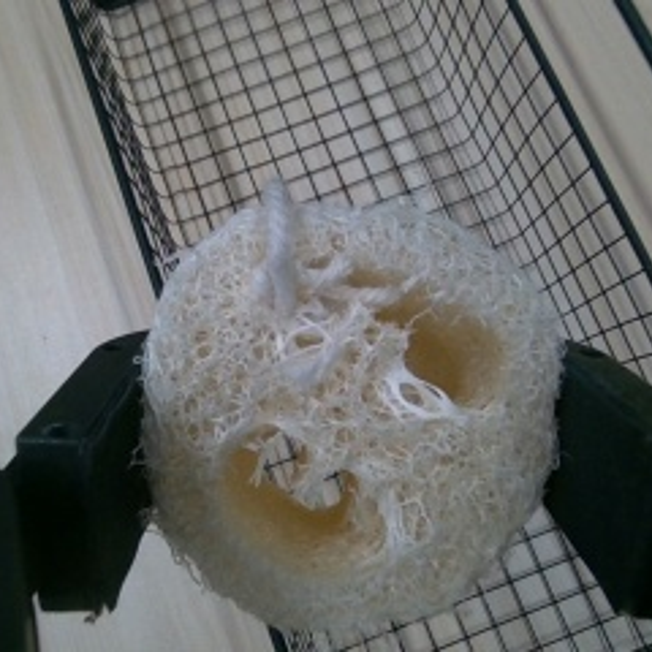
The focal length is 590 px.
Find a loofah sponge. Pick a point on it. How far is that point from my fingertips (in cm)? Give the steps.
Where the fingertips would meet: at (331, 360), depth ≈ 11.2 cm
Loofah sponge: at (351, 368), depth ≈ 7.6 cm
Ahead = object depth − fingertip depth = 7.6 − 11.2 = -3.6 cm
Right of the fingertips ≈ 0.0 cm
Down from the fingertips ≈ -0.1 cm
Straight-line distance = √(ahead² + right² + down²) = √((-3.6)² + 0.0² + (-0.1)²) = 3.6 cm
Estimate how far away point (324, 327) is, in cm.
7.7
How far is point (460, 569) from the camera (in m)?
0.08
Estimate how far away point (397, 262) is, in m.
0.08
